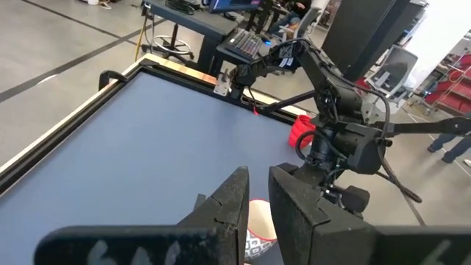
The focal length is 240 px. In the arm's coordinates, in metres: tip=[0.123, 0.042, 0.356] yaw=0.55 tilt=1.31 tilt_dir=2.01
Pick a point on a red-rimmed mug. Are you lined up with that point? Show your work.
Red-rimmed mug: at (260, 240)
Spot straight below the gripper: below the picture
Error right in the picture ≈ 0.140 m
Error up in the picture ≈ 0.145 m
Picture right, in the arm's axes = (cos(yaw), sin(yaw)) = (cos(0.55), sin(0.55)) = (0.853, 0.523)
Picture up, in the arm's axes = (-sin(yaw), cos(yaw)) = (-0.523, 0.853)
Move = error right × picture right + error up × picture up = 0.140 × (0.853, 0.523) + 0.145 × (-0.523, 0.853) = (0.044, 0.197) m
Target = tip + move = (0.123, 0.042) + (0.044, 0.197) = (0.167, 0.239) m
Distance to move = √(0.044² + 0.197²) = 0.202 m
Lined up (within 0.02 m)? 0.202 ≥ 0.02, so no
